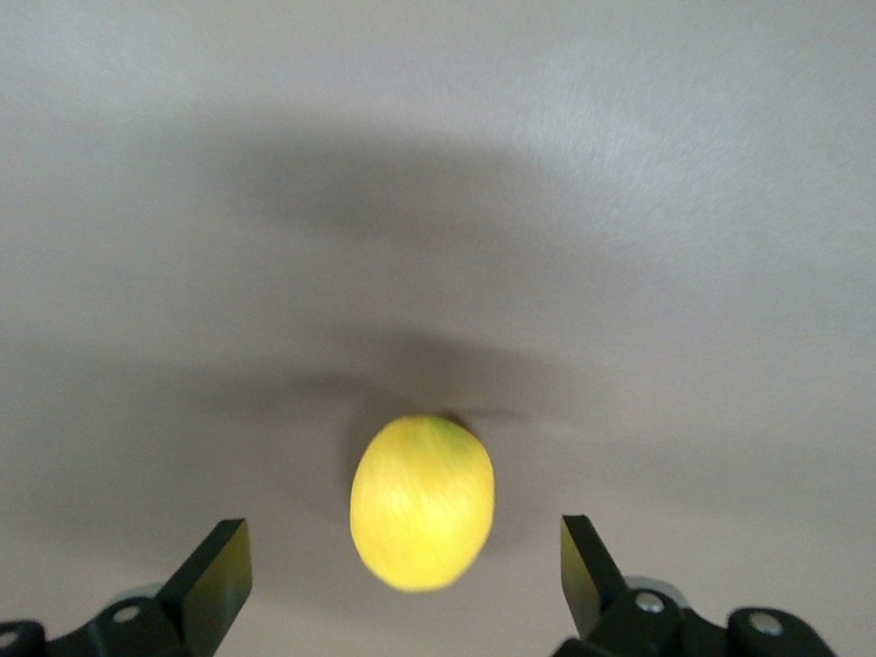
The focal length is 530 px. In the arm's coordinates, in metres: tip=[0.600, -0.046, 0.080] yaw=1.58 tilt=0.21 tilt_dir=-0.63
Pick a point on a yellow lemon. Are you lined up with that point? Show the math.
Yellow lemon: pixel (422, 503)
Going straight down, the gripper lands at: (424, 458)
Error right in the picture: about 0.000 m
Error up in the picture: about -0.013 m
Picture right, in the arm's axes = (cos(yaw), sin(yaw)) = (cos(1.58), sin(1.58)) = (-0.009, 1.000)
Picture up, in the arm's axes = (-sin(yaw), cos(yaw)) = (-1.000, -0.009)
Move = error right * picture right + error up * picture up = 0.000 * (-0.009, 1.000) + (-0.013) * (-1.000, -0.009) = (0.013, 0.000) m
New position = tip + move = (0.600, -0.046) + (0.013, 0.000) = (0.613, -0.046) m
Length of the move = sqrt(0.013^2 + 0.000^2) = 0.013 m
Lined up (within 0.02 m)? 0.013 < 0.02, so yes
